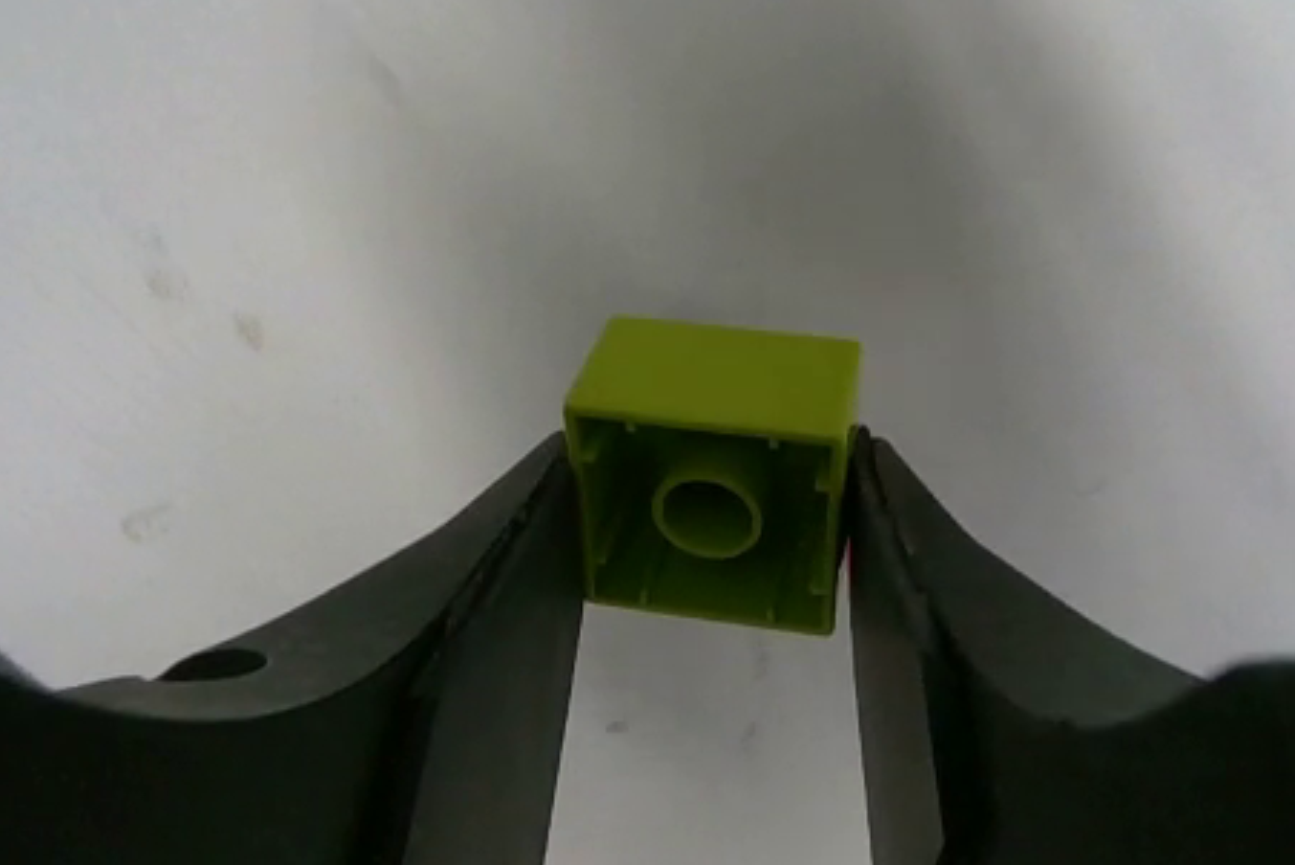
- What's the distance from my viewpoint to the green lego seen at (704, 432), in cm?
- 13.4 cm
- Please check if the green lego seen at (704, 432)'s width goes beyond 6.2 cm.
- no
